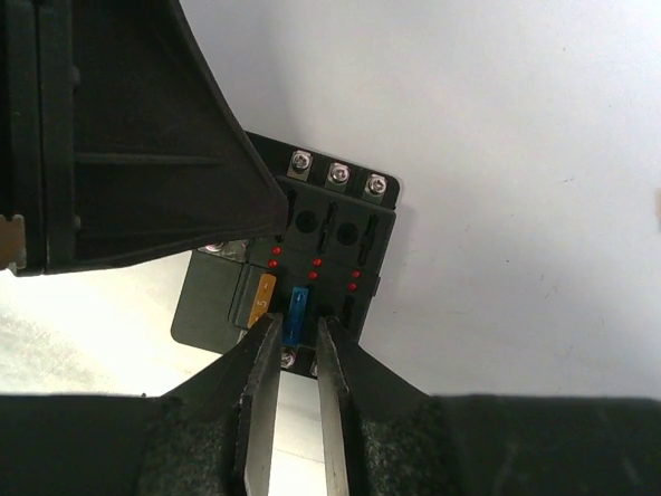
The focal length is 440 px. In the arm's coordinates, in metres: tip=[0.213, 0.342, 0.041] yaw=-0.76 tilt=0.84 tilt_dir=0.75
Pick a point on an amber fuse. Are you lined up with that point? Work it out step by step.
Amber fuse: at (262, 302)
Where the gripper would land if it went straight down: (289, 318)
Gap right in the picture ~ -0.009 m
Gap up in the picture ~ 0.007 m
Picture right, in the arm's axes = (cos(yaw), sin(yaw)) = (cos(-0.76), sin(-0.76)) = (0.725, -0.689)
Picture up, in the arm's axes = (-sin(yaw), cos(yaw)) = (0.689, 0.725)
Move = gap right * picture right + gap up * picture up = -0.009 * (0.725, -0.689) + 0.007 * (0.689, 0.725) = (-0.002, 0.011) m
New position = tip + move = (0.213, 0.342) + (-0.002, 0.011) = (0.211, 0.353) m
Length of the move = sqrt((-0.002)**2 + 0.011**2) = 0.011 m
Lined up (within 0.02 m)? 0.011 < 0.02, so yes
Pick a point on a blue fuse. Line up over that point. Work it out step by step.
Blue fuse: at (299, 313)
Where the gripper would land if it went straight down: (289, 318)
Gap right in the picture ~ 0.004 m
Gap up in the picture ~ 0.001 m
Picture right, in the arm's axes = (cos(yaw), sin(yaw)) = (cos(-0.76), sin(-0.76)) = (0.725, -0.689)
Picture up, in the arm's axes = (-sin(yaw), cos(yaw)) = (0.689, 0.725)
Move = gap right * picture right + gap up * picture up = 0.004 * (0.725, -0.689) + 0.001 * (0.689, 0.725) = (0.004, -0.002) m
New position = tip + move = (0.213, 0.342) + (0.004, -0.002) = (0.217, 0.340) m
Length of the move = sqrt(0.004**2 + (-0.002)**2) = 0.004 m
Lined up to begin with (within 0.02 m)? 0.004 < 0.02, so yes
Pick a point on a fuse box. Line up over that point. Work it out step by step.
Fuse box: at (337, 229)
Where the gripper would land if it went straight down: (289, 318)
Gap right in the picture ~ 0.019 m
Gap up in the picture ~ 0.033 m
Picture right, in the arm's axes = (cos(yaw), sin(yaw)) = (cos(-0.76), sin(-0.76)) = (0.725, -0.689)
Picture up, in the arm's axes = (-sin(yaw), cos(yaw)) = (0.689, 0.725)
Move = gap right * picture right + gap up * picture up = 0.019 * (0.725, -0.689) + 0.033 * (0.689, 0.725) = (0.037, 0.011) m
New position = tip + move = (0.213, 0.342) + (0.037, 0.011) = (0.250, 0.353) m
Length of the move = sqrt(0.037**2 + 0.011**2) = 0.039 m
Lined up to begin with (within 0.02 m)? 0.039 >= 0.02, so no
